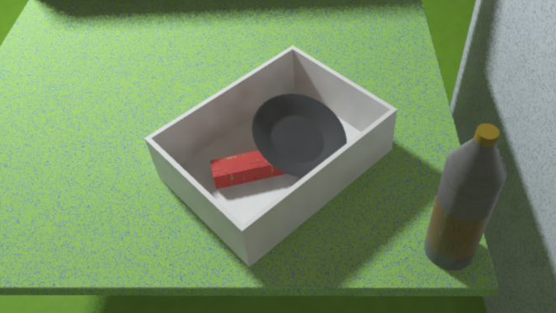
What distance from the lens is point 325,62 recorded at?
1.332 metres

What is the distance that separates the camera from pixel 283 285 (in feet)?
3.077

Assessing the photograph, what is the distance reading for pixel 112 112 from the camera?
4.135 ft

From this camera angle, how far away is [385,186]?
1066 mm

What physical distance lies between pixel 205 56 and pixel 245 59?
0.108 m

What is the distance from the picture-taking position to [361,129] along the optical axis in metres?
1.154

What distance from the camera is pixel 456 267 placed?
926mm

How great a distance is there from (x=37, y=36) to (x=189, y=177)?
0.835 metres

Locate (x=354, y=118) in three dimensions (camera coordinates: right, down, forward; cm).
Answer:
(16.8, -8.3, 115.0)

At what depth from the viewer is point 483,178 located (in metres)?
0.753

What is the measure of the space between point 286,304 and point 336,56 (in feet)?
2.620

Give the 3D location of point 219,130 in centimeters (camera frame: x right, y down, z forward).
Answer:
(-12.9, -5.8, 116.3)

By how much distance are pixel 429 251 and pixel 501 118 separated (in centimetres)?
65.9

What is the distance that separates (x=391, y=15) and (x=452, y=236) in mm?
780

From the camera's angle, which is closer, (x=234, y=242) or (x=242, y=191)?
(x=234, y=242)

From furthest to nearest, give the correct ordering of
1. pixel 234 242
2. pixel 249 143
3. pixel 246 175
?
pixel 249 143, pixel 246 175, pixel 234 242

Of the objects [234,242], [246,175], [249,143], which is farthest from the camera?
[249,143]

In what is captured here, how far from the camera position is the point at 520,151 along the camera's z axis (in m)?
1.306

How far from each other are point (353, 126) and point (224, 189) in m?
0.320

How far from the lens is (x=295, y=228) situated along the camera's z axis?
1.011 m

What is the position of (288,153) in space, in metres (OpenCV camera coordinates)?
(0.020, -0.005, 1.059)

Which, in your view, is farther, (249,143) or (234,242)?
(249,143)
